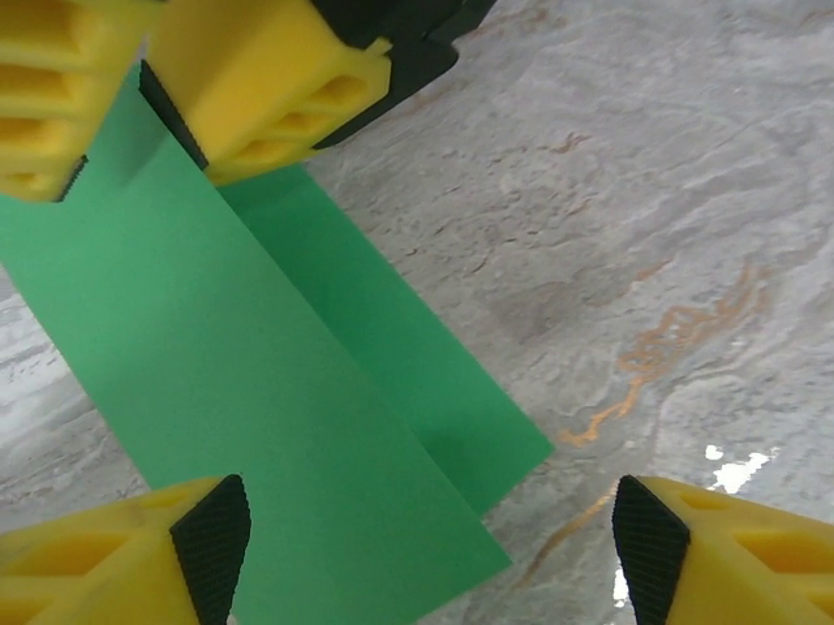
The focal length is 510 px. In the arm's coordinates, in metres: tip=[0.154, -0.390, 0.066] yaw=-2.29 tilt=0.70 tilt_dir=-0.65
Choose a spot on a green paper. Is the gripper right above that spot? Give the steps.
Green paper: at (464, 419)
Where the gripper would land: (441, 485)
Error right in the image ≈ 0.007 m
Error up in the image ≈ 0.018 m
Image right, in the arm's axes = (cos(yaw), sin(yaw)) = (cos(-2.29), sin(-2.29)) = (-0.659, -0.752)
Image up, in the arm's axes = (-sin(yaw), cos(yaw)) = (0.752, -0.659)
Move = error right × image right + error up × image up = 0.007 × (-0.659, -0.752) + 0.018 × (0.752, -0.659) = (0.009, -0.017) m
Goal = tip + move = (0.154, -0.390) + (0.009, -0.017) = (0.163, -0.407) m
Distance to move = √(0.009² + (-0.017)²) = 0.019 m
Lined up (within 0.02 m)? 0.019 < 0.02, so yes
